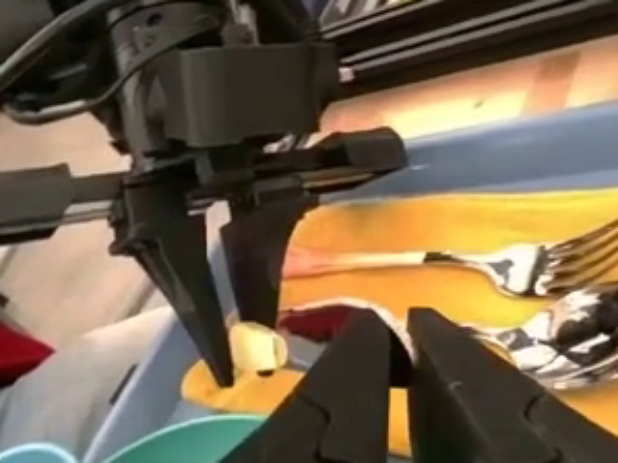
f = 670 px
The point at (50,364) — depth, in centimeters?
Roughly 85.8 centimeters.
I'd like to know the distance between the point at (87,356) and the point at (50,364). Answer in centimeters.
Roughly 7.6 centimeters.
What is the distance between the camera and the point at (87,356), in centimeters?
Roughly 81.6 centimeters.
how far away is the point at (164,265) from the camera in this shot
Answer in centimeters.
Roughly 27.3 centimeters.
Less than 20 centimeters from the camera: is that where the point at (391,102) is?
No.
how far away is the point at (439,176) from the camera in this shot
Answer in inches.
Roughly 12.8 inches.
